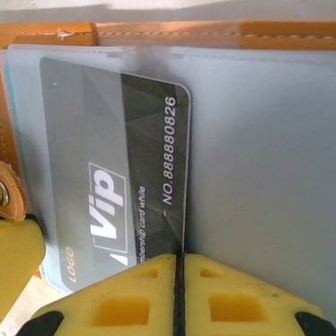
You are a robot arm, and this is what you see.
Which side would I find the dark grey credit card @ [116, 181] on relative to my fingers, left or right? left
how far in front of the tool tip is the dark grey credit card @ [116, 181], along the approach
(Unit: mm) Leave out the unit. 14
